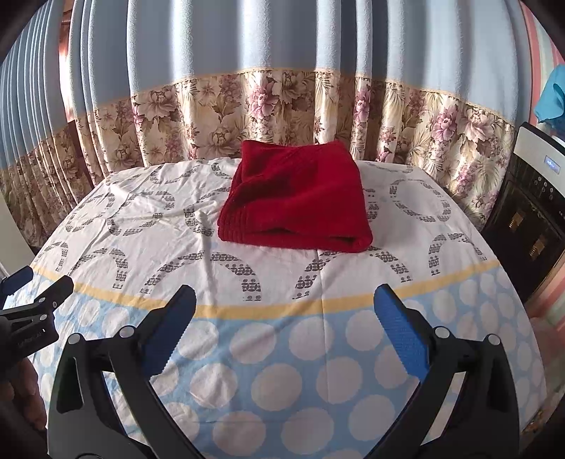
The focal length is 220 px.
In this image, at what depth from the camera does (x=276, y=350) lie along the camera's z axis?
192 millimetres

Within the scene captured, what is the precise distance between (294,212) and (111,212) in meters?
0.424

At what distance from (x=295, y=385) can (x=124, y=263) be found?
0.297 metres

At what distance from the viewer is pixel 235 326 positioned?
0.211 metres

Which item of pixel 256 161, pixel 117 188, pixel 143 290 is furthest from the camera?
pixel 117 188

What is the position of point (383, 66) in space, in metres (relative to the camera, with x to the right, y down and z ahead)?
(0.305, -0.484, 0.478)

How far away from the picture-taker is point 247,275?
0.872ft

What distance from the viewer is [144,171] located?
1.779 feet

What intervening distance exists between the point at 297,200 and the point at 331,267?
0.100 meters

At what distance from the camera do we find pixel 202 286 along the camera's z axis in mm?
250

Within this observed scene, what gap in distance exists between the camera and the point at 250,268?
0.901 feet

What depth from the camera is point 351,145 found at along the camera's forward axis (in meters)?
0.642

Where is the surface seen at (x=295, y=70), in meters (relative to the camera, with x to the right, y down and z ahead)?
(0.041, -0.503, 0.571)

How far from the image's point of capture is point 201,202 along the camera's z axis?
0.384 metres

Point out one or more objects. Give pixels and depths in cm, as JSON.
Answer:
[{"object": "red knit garment", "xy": [295, 201], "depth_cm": 29.0}]

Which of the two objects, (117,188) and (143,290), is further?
(117,188)

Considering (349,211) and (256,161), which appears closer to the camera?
(349,211)

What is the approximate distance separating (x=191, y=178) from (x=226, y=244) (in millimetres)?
260
